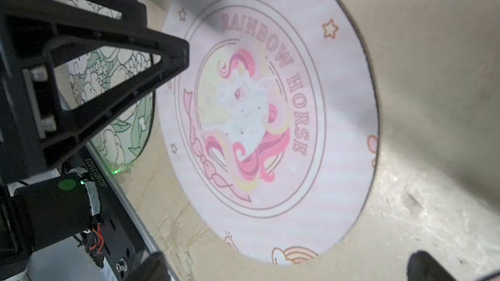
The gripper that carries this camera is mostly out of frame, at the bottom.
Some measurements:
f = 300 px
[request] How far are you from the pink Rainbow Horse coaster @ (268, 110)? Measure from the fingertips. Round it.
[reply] The gap is 9 centimeters.
